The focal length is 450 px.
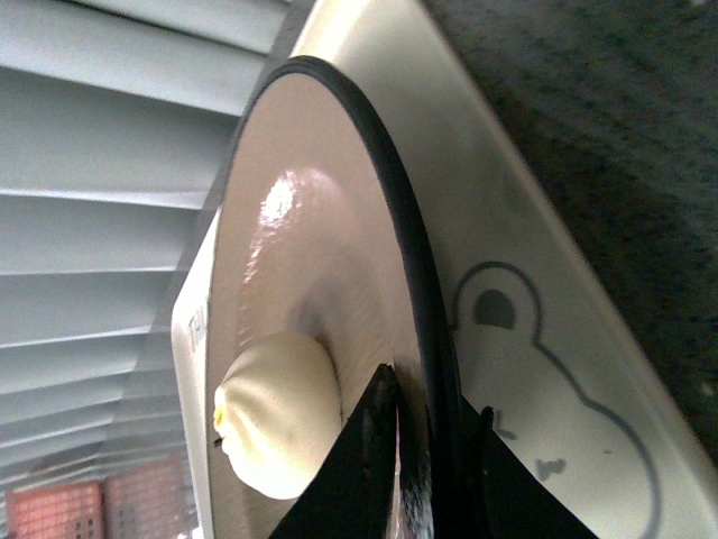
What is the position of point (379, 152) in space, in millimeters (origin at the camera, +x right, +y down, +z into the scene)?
(4, -23, 83)

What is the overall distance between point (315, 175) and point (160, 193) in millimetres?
244

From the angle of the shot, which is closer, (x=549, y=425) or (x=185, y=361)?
(x=549, y=425)

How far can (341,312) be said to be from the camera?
162mm

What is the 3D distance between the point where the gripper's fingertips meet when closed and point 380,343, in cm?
4.2

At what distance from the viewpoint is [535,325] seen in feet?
0.42

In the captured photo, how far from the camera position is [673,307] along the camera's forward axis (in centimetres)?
10.3

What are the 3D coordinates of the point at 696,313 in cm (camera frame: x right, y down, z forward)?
(7.6, 0.9, 10.0)

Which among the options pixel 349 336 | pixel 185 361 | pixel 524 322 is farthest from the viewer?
pixel 185 361

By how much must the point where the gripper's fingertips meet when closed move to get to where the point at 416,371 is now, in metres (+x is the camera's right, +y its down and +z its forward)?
(0.002, -0.006, -0.025)

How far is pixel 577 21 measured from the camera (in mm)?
121

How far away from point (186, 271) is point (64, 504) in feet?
2.75

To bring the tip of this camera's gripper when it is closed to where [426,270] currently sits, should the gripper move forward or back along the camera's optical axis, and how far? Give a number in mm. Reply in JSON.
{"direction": "back", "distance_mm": 26}

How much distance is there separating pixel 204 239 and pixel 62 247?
0.14 m

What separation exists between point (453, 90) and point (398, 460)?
0.12 meters

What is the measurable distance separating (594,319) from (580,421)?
2.8cm

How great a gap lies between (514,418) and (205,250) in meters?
0.30

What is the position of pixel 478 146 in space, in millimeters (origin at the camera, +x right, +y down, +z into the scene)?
(38, -41, 143)

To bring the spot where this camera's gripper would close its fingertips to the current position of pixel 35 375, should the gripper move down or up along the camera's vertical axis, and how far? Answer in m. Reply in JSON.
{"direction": "down", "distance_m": 0.116}

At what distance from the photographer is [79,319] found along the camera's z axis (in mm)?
529

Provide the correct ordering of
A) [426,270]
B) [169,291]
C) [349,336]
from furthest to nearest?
[169,291] → [349,336] → [426,270]

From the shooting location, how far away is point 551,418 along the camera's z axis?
0.12m

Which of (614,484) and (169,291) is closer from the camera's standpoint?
(614,484)

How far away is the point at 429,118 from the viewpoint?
0.16 m

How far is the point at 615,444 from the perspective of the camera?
4.34 inches

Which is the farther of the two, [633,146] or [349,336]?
[349,336]

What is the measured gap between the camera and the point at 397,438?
0.286ft
